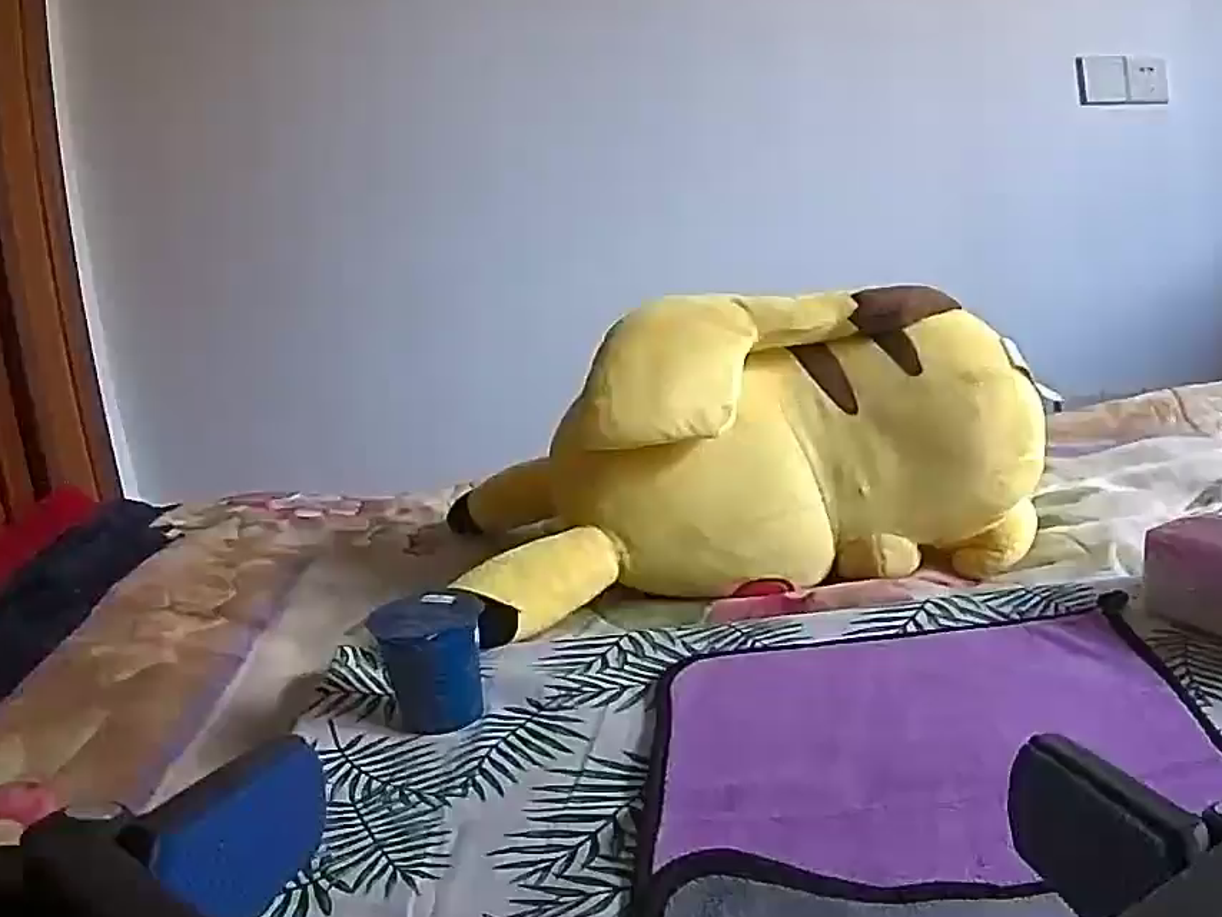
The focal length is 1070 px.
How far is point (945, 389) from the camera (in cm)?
77.0
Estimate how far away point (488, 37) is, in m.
1.650
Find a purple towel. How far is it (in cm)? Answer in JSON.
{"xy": [866, 794], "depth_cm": 47.8}
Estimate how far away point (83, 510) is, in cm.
90.7
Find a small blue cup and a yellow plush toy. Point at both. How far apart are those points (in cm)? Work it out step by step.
Small blue cup: pixel (429, 640), depth ≈ 56.8 cm
Yellow plush toy: pixel (739, 439), depth ≈ 76.3 cm
Offset in the image plane ≈ 21.5 cm
Depth offset = 76.3 - 56.8 = 19.5 cm
Straight-line distance = √(offset in the image plane² + depth offset²) = √(21.5² + 19.5²) = 29.0 cm
